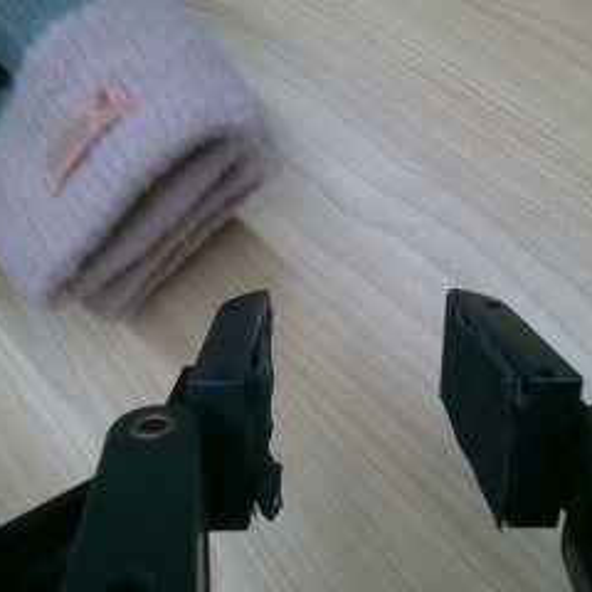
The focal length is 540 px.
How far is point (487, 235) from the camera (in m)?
0.182
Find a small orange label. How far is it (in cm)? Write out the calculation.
Location: (107, 104)
Edges: (47, 176), (122, 88)
Span in pixels = √((122 − 47)² + (176 − 88)²) = 116 px
Real span ≈ 3.1 cm
Depth = focal length × real span ÷ span in pixels = 540 × 3.1 ÷ 116 = 14.4 cm
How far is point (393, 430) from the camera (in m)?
0.162
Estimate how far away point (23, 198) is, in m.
0.147
